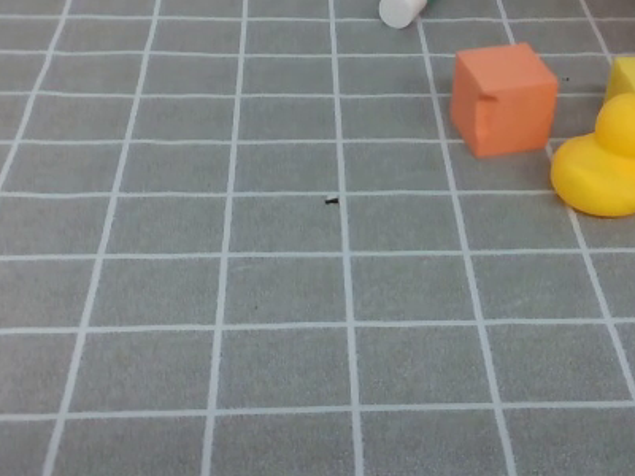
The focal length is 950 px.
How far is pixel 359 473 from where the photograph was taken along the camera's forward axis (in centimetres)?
30.7

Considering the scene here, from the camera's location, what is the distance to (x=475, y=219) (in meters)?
0.402

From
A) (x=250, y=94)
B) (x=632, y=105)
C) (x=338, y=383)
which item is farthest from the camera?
(x=250, y=94)

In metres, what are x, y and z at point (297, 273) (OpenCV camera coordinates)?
(-0.008, 0.014, 0.379)

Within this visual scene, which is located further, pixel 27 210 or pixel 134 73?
pixel 134 73

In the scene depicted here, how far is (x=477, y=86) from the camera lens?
416 millimetres

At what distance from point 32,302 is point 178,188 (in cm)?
8.5

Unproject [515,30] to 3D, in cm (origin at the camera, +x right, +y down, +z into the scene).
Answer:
(11.1, -11.7, 52.9)

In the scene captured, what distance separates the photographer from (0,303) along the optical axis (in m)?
0.368

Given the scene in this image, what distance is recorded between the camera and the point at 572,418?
32.1 centimetres

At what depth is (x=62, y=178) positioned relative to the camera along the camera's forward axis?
0.429 metres

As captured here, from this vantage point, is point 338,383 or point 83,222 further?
point 83,222

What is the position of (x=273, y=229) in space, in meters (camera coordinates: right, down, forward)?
(-0.018, -0.004, 0.399)

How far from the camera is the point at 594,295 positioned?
1.198 ft

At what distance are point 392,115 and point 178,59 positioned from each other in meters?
0.123

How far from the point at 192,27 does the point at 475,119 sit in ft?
0.615

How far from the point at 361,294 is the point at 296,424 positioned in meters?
0.067

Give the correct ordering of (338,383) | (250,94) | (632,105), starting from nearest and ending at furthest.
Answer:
(338,383)
(632,105)
(250,94)

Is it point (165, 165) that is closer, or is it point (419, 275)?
point (419, 275)

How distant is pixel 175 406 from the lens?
0.329m

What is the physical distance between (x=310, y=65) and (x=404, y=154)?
92 millimetres

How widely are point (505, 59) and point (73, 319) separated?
220 millimetres

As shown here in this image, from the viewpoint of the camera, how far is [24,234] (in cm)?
40.0
